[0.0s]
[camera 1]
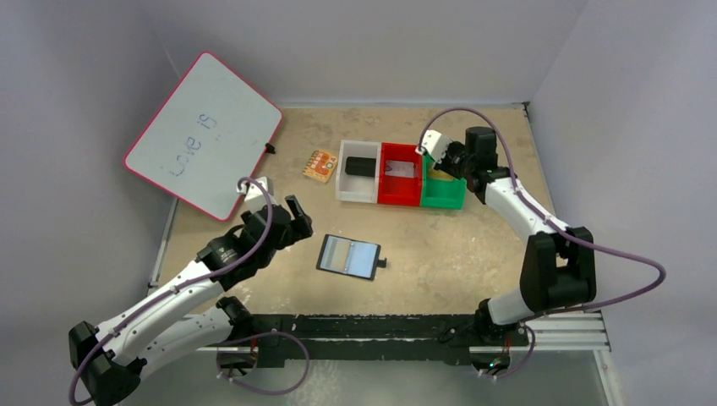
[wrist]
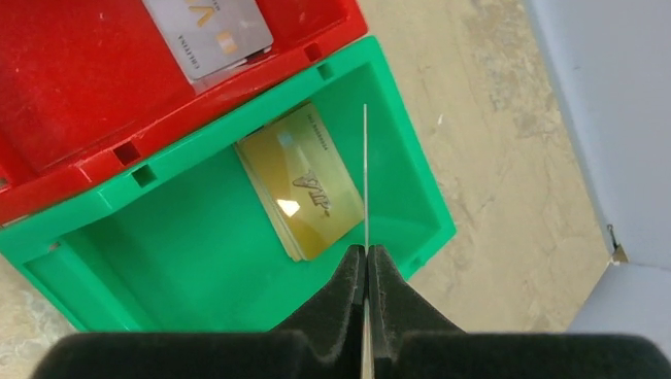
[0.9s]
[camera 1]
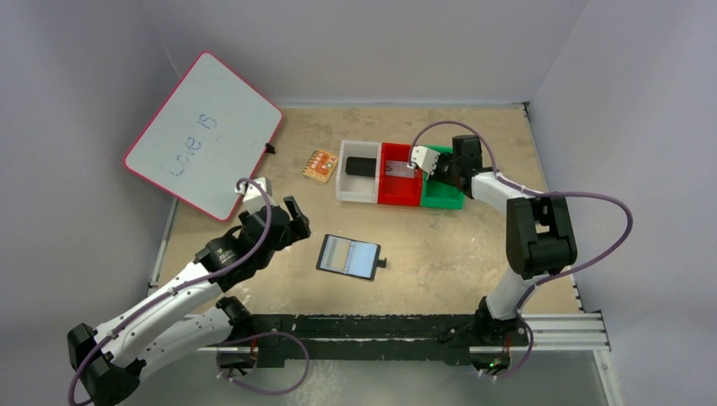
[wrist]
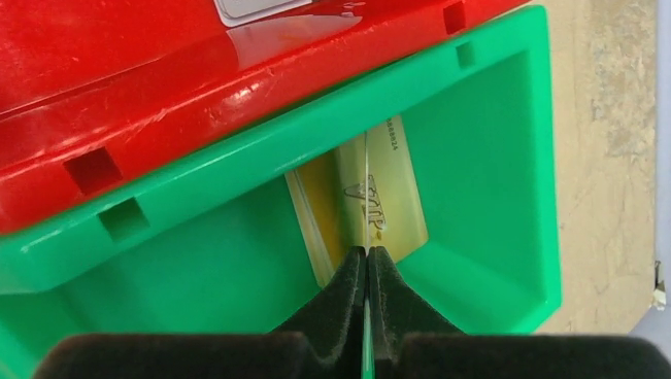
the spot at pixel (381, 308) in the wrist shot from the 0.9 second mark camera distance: 0.09 m.
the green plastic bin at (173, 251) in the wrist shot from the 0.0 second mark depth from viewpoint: 0.25 m.
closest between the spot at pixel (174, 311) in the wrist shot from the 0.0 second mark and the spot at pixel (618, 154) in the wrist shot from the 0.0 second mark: The spot at pixel (174, 311) in the wrist shot from the 0.0 second mark.
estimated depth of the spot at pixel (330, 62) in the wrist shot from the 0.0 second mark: 0.21 m.
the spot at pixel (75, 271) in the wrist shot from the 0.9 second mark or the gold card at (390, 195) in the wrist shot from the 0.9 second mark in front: The spot at pixel (75, 271) in the wrist shot from the 0.9 second mark.
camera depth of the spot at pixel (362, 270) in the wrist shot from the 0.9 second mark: 0.12 m.
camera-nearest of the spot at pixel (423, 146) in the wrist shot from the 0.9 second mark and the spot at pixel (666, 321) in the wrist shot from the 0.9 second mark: The spot at pixel (423, 146) in the wrist shot from the 0.9 second mark.
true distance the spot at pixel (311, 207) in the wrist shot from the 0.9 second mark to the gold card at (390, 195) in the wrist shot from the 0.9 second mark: 0.04 m.
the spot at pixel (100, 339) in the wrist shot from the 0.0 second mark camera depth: 0.04 m.
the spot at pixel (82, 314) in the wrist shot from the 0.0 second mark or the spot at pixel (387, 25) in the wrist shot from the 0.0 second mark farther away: The spot at pixel (387, 25) in the wrist shot from the 0.0 second mark.
